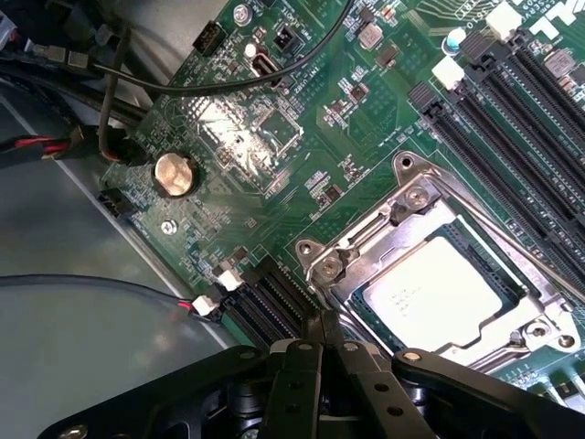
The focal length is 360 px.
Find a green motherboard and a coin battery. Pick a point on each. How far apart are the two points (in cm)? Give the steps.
Green motherboard: pixel (275, 137), depth ≈ 15.4 cm
Coin battery: pixel (175, 175), depth ≈ 16.6 cm
Offset in the image plane ≈ 4.9 cm
Depth offset = 16.6 - 15.4 = 1.2 cm
Total distance = √(offset in the image plane² + depth offset²) = √(4.9² + 1.2²) = 5.0 cm
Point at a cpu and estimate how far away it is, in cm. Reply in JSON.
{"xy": [438, 293], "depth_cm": 14.3}
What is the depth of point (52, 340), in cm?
12.4
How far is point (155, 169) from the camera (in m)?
0.168
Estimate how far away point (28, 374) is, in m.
0.113
